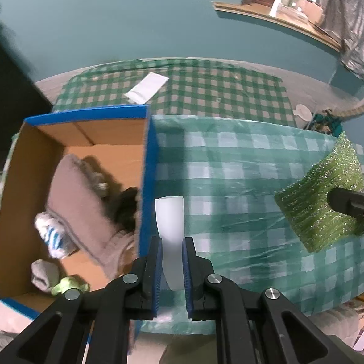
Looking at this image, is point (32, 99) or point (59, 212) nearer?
point (59, 212)

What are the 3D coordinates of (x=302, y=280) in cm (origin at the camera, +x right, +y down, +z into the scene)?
(22.6, 17.5, 26.2)

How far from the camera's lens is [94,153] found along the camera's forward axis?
321 millimetres

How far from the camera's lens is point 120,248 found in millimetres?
208

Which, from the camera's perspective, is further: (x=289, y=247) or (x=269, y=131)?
(x=269, y=131)

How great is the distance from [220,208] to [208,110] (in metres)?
0.563

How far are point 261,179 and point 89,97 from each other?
0.854 meters

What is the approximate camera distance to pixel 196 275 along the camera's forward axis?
7.8 cm

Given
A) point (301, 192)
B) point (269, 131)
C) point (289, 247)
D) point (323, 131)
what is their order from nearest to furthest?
point (301, 192) < point (289, 247) < point (269, 131) < point (323, 131)

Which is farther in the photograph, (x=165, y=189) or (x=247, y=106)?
(x=247, y=106)

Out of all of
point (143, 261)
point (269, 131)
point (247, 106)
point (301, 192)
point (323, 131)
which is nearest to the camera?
point (143, 261)

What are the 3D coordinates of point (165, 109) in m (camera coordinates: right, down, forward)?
(-0.064, -0.295, 0.730)

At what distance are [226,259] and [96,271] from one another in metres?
0.213

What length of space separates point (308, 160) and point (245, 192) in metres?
0.172

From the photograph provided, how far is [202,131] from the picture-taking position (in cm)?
33.7

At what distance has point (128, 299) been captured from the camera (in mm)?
64

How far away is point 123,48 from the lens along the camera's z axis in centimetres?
69.5

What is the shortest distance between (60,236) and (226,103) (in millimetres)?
777

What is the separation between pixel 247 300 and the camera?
0.063 meters

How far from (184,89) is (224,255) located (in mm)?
718

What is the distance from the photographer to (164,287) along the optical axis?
0.858 feet

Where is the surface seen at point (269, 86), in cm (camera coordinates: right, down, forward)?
(43.6, -47.6, 78.7)

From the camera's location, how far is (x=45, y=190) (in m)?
0.296
